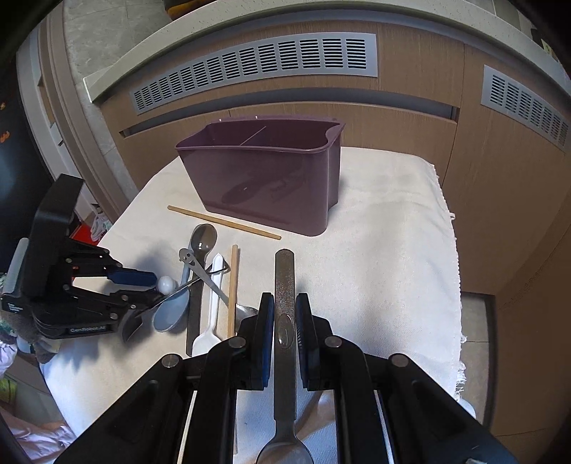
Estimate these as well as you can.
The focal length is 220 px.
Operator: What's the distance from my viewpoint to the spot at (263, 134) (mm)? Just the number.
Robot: 235
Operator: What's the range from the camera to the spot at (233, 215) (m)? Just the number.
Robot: 0.276
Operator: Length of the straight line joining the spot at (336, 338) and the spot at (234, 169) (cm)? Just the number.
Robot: 18.4
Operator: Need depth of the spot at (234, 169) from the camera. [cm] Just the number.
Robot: 20.8
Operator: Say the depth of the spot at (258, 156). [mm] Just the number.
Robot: 183
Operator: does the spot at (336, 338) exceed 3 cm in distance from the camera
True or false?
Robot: true
